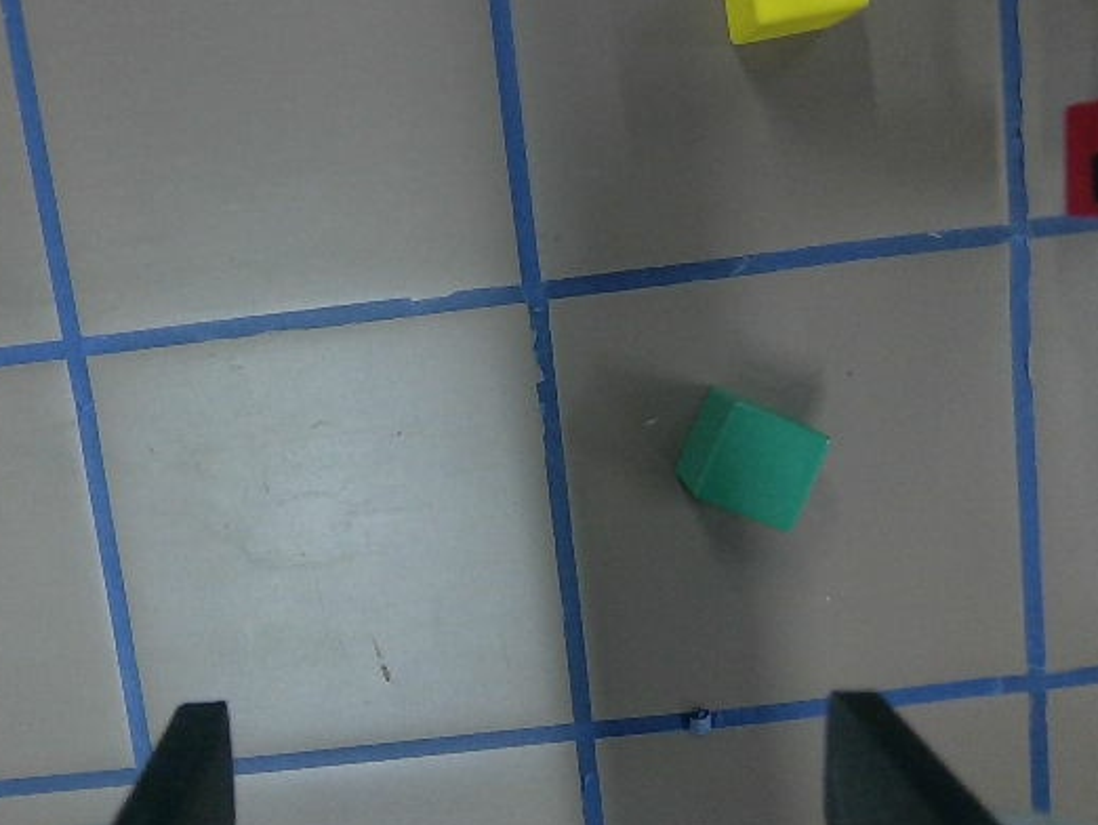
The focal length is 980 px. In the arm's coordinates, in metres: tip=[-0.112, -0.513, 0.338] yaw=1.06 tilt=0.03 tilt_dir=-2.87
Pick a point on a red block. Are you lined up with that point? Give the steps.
Red block: pixel (1082, 137)
Going straight down, the gripper lands at: (490, 418)
Gap right in the picture ≈ 0.244 m
Gap up in the picture ≈ 0.123 m
Picture right, in the arm's axes = (cos(yaw), sin(yaw)) = (cos(1.06), sin(1.06)) = (0.489, 0.872)
Picture up, in the arm's axes = (-sin(yaw), cos(yaw)) = (-0.872, 0.489)
Move = gap right · picture right + gap up · picture up = 0.244 · (0.489, 0.872) + 0.123 · (-0.872, 0.489) = (0.012, 0.273) m
New position = tip + move = (-0.112, -0.513) + (0.012, 0.273) = (-0.100, -0.240) m
Length of the move = √(0.012² + 0.273²) = 0.273 m
Lined up (within 0.02 m)? 0.273 ≥ 0.02, so no
